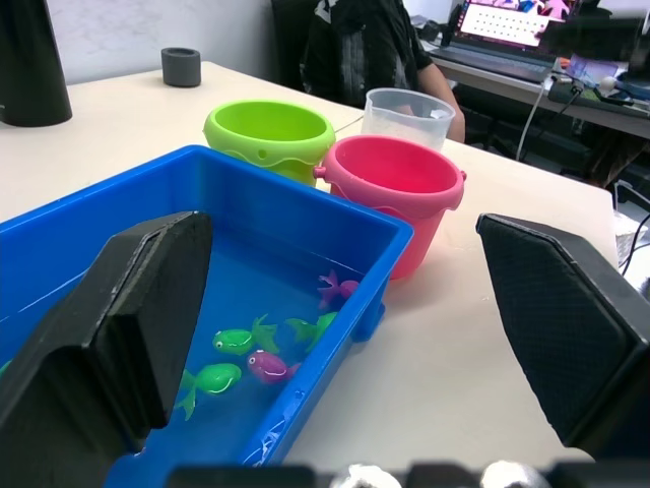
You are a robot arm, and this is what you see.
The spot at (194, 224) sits 0.084 m from the camera.
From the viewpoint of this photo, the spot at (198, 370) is 0.235 m away.
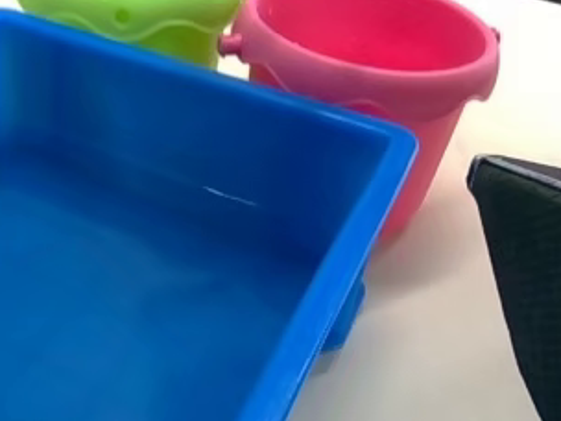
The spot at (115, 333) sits 0.267 m from the camera.
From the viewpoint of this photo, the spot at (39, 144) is 0.341 m away.
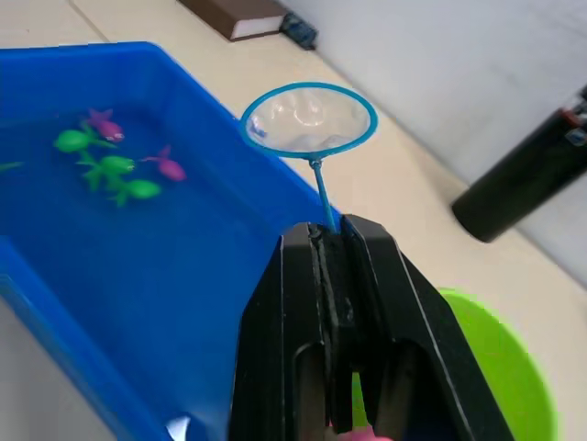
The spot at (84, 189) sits 0.245 m from the camera.
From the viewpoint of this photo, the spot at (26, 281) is 0.163 m away.
